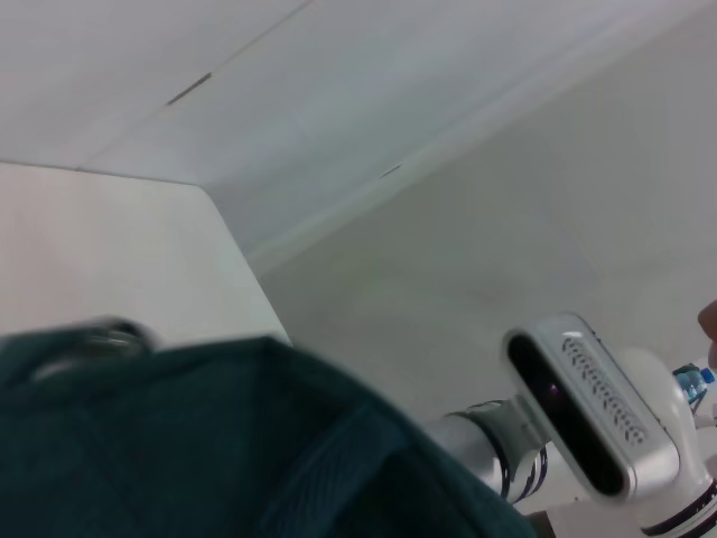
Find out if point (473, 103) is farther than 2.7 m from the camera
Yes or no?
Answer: no
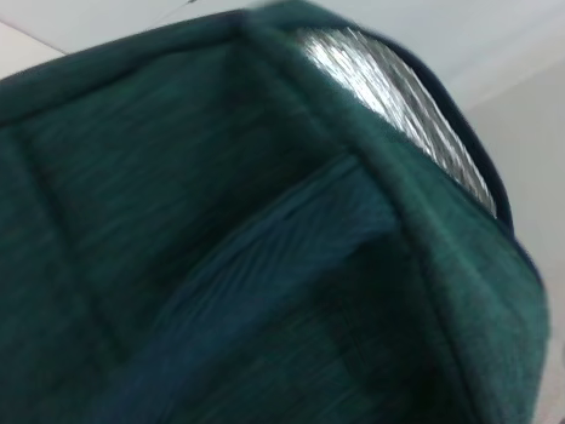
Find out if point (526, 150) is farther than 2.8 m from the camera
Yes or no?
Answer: no
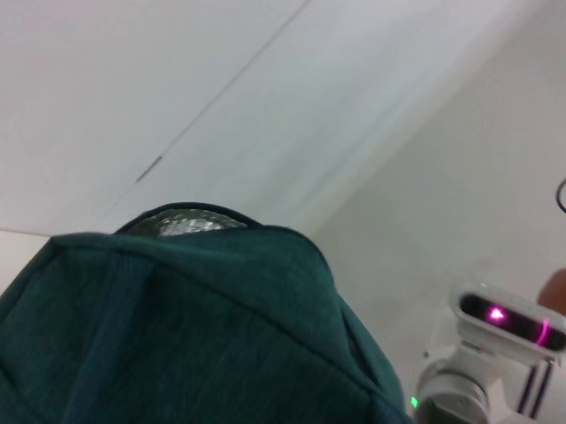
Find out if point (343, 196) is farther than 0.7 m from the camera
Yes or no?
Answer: yes
